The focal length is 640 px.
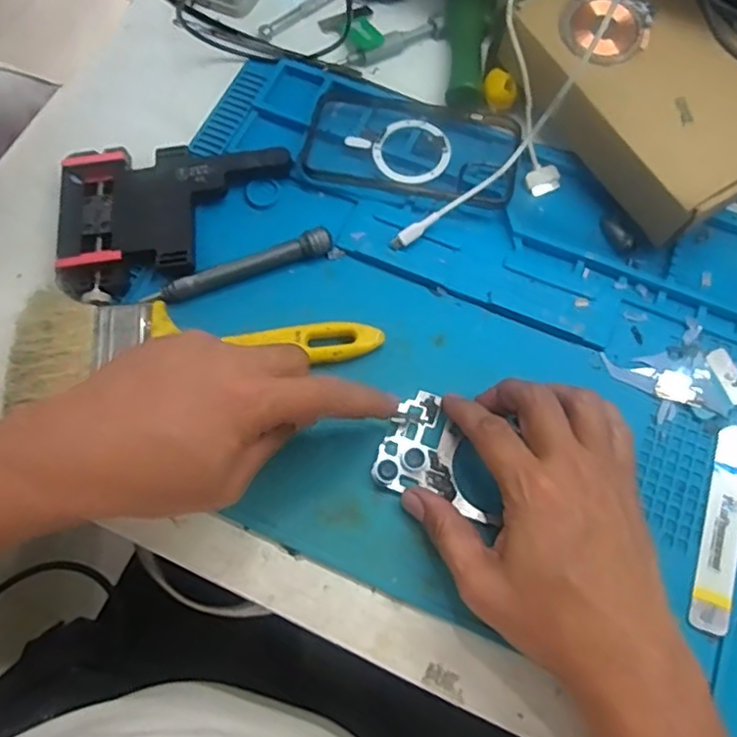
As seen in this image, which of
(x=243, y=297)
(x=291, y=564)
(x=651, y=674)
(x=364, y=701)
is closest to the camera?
(x=651, y=674)

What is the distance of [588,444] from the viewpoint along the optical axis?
34.1 centimetres

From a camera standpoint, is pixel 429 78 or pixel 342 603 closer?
pixel 342 603

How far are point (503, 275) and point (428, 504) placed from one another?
6.29 inches

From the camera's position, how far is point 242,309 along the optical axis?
0.44 meters

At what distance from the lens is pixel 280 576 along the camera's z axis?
375mm

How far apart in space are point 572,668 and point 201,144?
40.7 cm

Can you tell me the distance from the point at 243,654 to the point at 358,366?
0.30 meters

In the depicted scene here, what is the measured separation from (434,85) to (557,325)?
225 mm

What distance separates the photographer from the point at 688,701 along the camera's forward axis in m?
0.29

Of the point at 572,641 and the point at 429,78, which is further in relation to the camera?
the point at 429,78

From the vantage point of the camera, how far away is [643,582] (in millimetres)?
311

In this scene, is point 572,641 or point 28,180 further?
point 28,180

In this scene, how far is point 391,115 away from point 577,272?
0.18m

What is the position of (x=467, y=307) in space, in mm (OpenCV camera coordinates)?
(66, -41, 424)

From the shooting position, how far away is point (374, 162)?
450mm

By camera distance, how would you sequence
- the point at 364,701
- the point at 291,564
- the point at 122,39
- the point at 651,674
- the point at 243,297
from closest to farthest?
the point at 651,674, the point at 291,564, the point at 243,297, the point at 122,39, the point at 364,701

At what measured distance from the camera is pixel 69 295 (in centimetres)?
40.9

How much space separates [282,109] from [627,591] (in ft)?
1.29

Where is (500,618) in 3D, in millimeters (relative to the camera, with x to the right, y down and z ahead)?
(62, 117, 311)

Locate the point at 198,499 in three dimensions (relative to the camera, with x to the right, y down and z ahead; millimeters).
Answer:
(-80, 61, 312)

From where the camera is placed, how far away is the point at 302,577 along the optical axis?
37.4cm

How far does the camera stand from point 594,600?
11.81 inches
